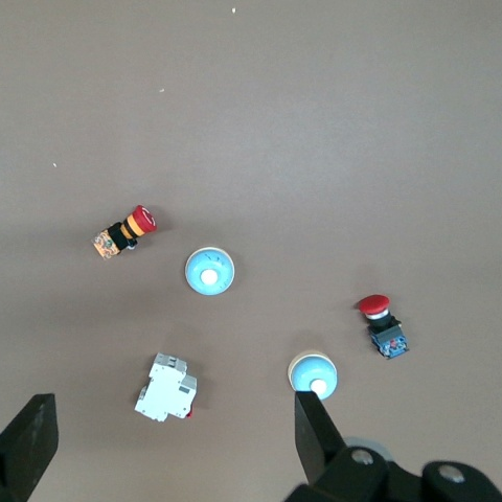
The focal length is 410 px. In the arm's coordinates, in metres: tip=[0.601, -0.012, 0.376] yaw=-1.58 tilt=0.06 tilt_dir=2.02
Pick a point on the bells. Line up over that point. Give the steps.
Bells: pixel (209, 270)
Spot straight below the gripper: (204, 262)
Error right in the image ≈ 0.007 m
Error up in the image ≈ -0.009 m
Image right, in the arm's axes = (cos(yaw), sin(yaw)) = (cos(-1.58), sin(-1.58)) = (-0.009, -1.000)
Image up, in the arm's axes = (-sin(yaw), cos(yaw)) = (1.000, -0.009)
Move = error right × image right + error up × image up = 0.007 × (-0.009, -1.000) + (-0.009) × (1.000, -0.009) = (-0.009, -0.007) m
Goal = tip + move = (0.601, -0.012) + (-0.009, -0.007) = (0.592, -0.019) m
Distance to move = √((-0.009)² + (-0.007)²) = 0.011 m
Already lined up (within 0.02 m)? 0.011 < 0.02, so yes
